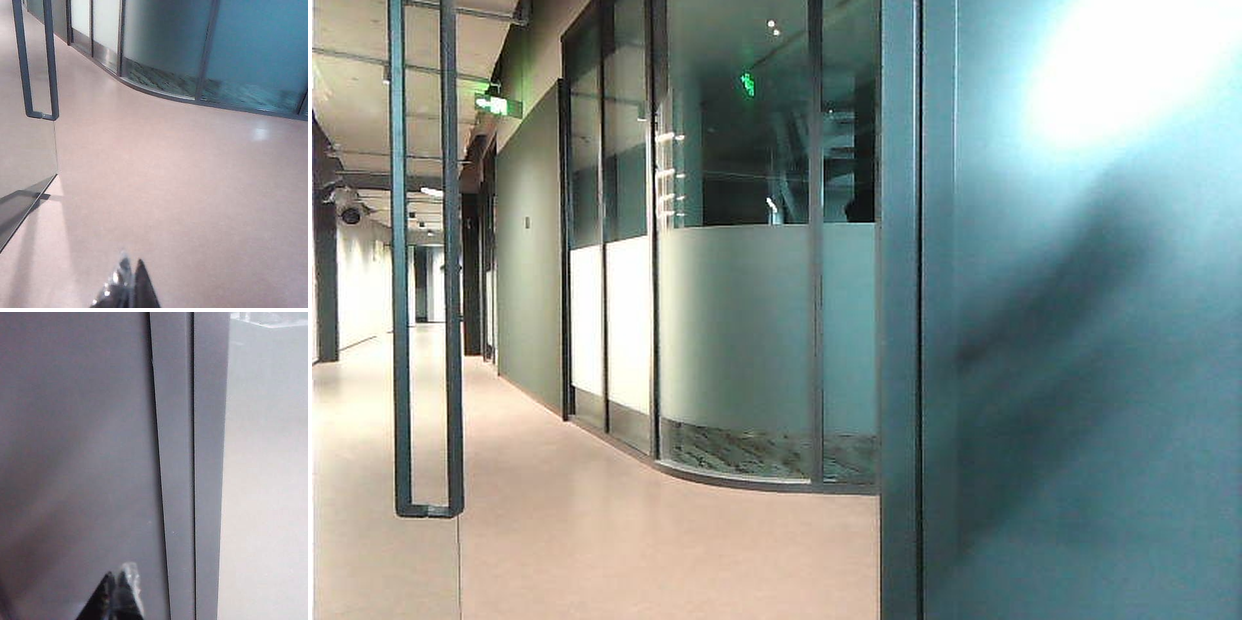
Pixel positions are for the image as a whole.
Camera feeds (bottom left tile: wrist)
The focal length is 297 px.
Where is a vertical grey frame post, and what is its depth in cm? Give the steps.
Position in the image: (187, 455)
Endpoints: (159, 463), (192, 462)
Apparent size = sqrt((192 - 159)^2 + (463 - 462)^2) = 33 px
Real size: about 2.8 cm
Distance from the camera = focal length * real size / apparent size = 297 * 2.8 / 33 = 25.2 cm
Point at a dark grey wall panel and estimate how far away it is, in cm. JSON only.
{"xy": [50, 450], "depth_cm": 26.6}
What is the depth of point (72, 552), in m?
0.322
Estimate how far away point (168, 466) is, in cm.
25.7
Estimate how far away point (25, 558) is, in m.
0.329
